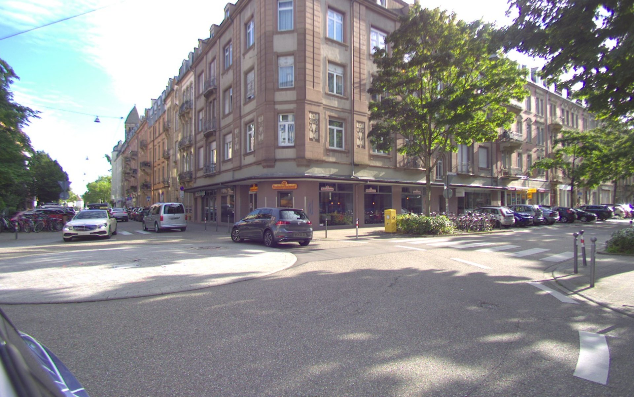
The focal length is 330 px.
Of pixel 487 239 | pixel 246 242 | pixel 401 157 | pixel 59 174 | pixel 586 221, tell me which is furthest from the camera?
pixel 59 174

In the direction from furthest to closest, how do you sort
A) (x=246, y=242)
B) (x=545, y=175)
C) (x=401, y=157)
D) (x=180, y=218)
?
(x=545, y=175) > (x=401, y=157) > (x=180, y=218) > (x=246, y=242)

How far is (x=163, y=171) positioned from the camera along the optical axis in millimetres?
46107

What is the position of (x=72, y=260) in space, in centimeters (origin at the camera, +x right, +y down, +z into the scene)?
(-622, 160, 854)

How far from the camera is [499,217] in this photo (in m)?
22.4

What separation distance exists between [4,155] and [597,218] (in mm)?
46694

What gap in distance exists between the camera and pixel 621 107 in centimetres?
1141

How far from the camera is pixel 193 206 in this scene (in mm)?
32923

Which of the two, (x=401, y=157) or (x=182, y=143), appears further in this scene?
(x=182, y=143)

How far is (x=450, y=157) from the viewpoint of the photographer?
94.8 ft

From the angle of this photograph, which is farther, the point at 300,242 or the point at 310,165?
the point at 310,165

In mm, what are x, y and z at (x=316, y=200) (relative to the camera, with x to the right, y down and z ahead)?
(254, 193, 20189)

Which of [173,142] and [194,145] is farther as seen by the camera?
[173,142]

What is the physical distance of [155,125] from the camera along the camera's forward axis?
50.1m

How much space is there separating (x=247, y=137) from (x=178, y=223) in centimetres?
744

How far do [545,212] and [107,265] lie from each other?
30017 mm

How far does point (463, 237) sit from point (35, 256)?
18082mm

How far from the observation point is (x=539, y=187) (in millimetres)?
38865

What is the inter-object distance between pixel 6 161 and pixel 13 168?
1.32 metres

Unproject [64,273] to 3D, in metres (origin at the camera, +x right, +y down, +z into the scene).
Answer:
(-5.16, 1.55, 6.88)

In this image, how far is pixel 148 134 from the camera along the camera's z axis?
54725 millimetres

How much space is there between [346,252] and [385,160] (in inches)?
580

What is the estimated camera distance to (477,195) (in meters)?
34.7
